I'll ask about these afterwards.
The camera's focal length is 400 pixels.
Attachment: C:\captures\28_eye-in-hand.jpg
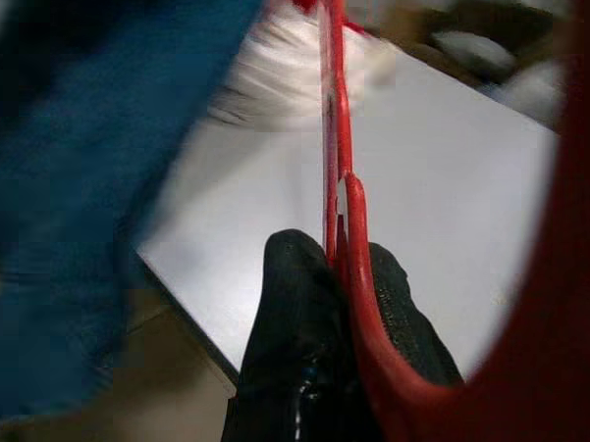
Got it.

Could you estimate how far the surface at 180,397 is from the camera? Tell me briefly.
The depth is 87.8 cm.
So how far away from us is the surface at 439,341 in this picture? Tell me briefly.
Looks like 6.3 cm.
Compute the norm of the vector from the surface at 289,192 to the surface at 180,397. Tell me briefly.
Looks like 71.9 cm.
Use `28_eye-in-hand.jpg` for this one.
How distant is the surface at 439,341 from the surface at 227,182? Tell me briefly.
It's about 28.4 cm.
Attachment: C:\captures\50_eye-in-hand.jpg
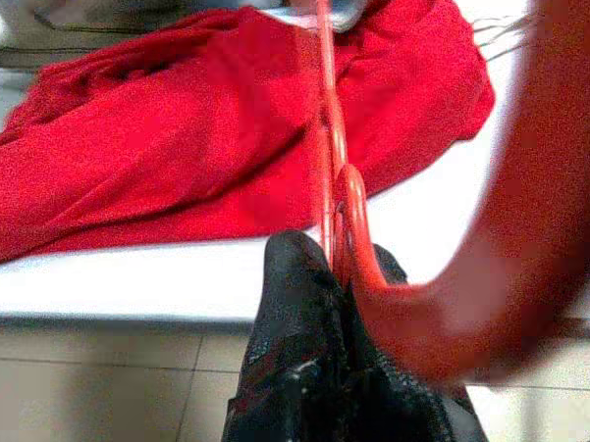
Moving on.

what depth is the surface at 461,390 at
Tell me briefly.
It's about 6.4 cm away.
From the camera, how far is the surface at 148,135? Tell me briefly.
I'd estimate 18.4 cm.
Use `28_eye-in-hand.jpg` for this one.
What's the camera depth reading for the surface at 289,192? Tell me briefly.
The surface at 289,192 sits about 34.2 cm away.
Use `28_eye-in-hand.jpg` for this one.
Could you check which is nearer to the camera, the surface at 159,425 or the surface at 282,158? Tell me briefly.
The surface at 282,158 is in front.
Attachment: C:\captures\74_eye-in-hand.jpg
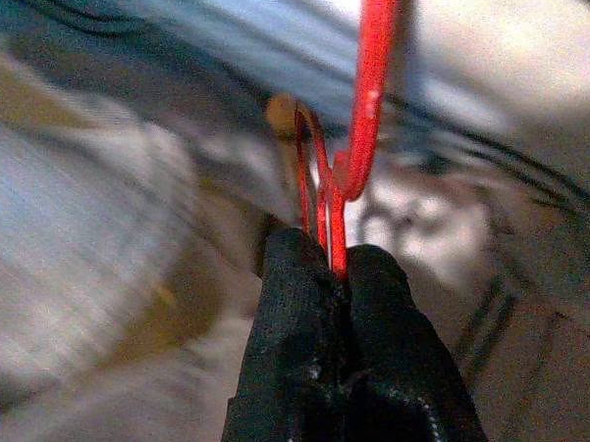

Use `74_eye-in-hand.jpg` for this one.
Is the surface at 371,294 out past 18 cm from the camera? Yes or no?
no
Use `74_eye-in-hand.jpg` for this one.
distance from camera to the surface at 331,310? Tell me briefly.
6.6 cm, roughly.
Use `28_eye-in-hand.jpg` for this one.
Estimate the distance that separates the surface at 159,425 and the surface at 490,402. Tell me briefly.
Just about 93.6 cm.
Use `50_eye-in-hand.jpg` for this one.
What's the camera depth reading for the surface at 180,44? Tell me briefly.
I'd estimate 22.1 cm.
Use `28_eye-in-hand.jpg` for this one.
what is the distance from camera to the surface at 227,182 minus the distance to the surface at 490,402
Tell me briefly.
Close to 28.8 cm.
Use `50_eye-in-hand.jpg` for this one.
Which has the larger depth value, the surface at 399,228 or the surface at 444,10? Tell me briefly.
Looks like the surface at 444,10.
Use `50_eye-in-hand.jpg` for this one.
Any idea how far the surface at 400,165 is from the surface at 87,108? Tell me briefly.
15.4 cm or so.
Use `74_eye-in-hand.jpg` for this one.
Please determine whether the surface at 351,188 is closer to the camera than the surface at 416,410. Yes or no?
no
